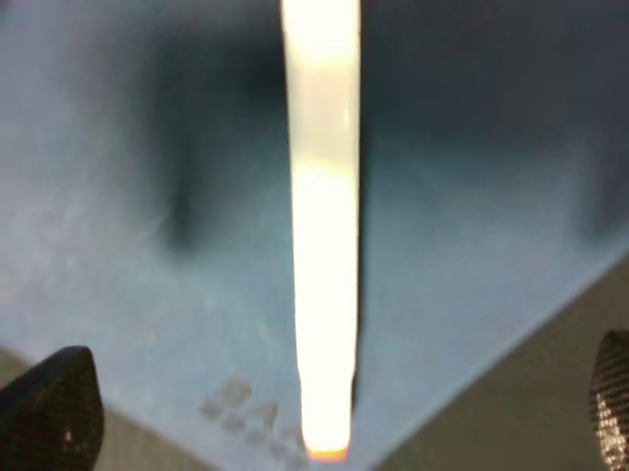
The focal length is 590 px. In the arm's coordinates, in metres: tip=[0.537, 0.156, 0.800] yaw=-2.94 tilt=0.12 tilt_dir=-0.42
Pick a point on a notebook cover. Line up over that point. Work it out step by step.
Notebook cover: pixel (148, 196)
Going straight down, the gripper lands at: (344, 312)
Offset right in the image ≈ -0.049 m
Offset up in the image ≈ 0.030 m
Image right, in the arm's axes = (cos(yaw), sin(yaw)) = (cos(-2.94), sin(-2.94)) = (-0.980, -0.200)
Image up, in the arm's axes = (-sin(yaw), cos(yaw)) = (0.200, -0.980)
Move = offset right × image right + offset up × image up = -0.049 × (-0.980, -0.200) + 0.030 × (0.200, -0.980) = (0.054, -0.020) m
Target = tip + move = (0.537, 0.156) + (0.054, -0.020) = (0.591, 0.136) m
Distance to move = √(0.054² + (-0.020)²) = 0.058 m
Already lined up (within 0.02 m)? 0.058 ≥ 0.02, so no
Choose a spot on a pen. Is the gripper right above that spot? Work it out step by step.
Pen: pixel (324, 246)
Going straight down, the gripper lands at: (344, 312)
Offset right in the image ≈ -0.004 m
Offset up in the image ≈ 0.019 m
Image right, in the arm's axes = (cos(yaw), sin(yaw)) = (cos(-2.94), sin(-2.94)) = (-0.980, -0.200)
Image up, in the arm's axes = (-sin(yaw), cos(yaw)) = (0.200, -0.980)
Move = offset right × image right + offset up × image up = -0.004 × (-0.980, -0.200) + 0.019 × (0.200, -0.980) = (0.008, -0.018) m
Target = tip + move = (0.537, 0.156) + (0.008, -0.018) = (0.545, 0.138) m
Distance to move = √(0.008² + (-0.018)²) = 0.01970 m
Lined up (within 0.02 m)? 0.01970 < 0.02, so yes
